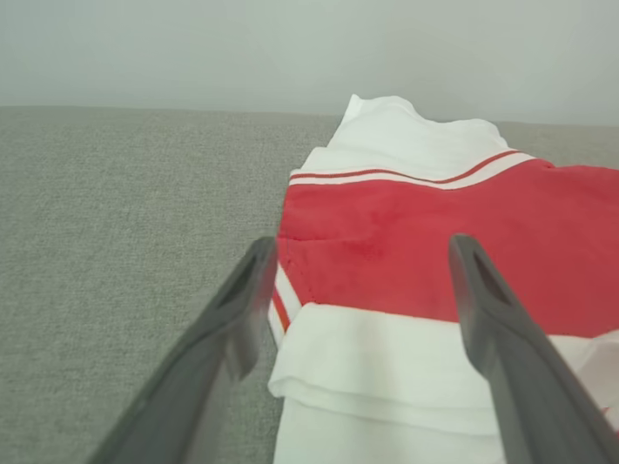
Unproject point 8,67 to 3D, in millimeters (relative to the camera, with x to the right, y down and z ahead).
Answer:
(-284, -156, 425)

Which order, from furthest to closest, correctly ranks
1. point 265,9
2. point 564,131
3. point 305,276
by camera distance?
point 265,9 → point 564,131 → point 305,276

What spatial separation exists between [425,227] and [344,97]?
0.30 m

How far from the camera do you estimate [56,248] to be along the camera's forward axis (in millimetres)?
206

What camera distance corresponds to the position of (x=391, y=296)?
178mm

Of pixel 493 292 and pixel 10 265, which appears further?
pixel 10 265

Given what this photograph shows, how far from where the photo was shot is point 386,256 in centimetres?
19.6

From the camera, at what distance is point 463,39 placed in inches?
17.24

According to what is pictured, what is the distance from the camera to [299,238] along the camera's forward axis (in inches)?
7.91

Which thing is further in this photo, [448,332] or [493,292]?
[448,332]

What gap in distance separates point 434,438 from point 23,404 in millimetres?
142

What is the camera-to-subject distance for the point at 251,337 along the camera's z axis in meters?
0.09

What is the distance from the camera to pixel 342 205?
217mm

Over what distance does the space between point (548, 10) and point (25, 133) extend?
1.594 feet

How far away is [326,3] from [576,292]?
0.35 meters

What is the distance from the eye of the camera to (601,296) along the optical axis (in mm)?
186

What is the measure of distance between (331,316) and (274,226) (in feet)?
0.22

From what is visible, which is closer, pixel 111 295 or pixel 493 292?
pixel 493 292

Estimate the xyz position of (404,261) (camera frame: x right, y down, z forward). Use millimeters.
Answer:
(44, 14, 194)

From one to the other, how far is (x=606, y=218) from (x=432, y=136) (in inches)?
4.66

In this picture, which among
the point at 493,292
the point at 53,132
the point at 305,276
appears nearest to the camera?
the point at 493,292

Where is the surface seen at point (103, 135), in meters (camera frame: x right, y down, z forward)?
(-0.131, -0.062, 0.285)

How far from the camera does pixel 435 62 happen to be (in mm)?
452
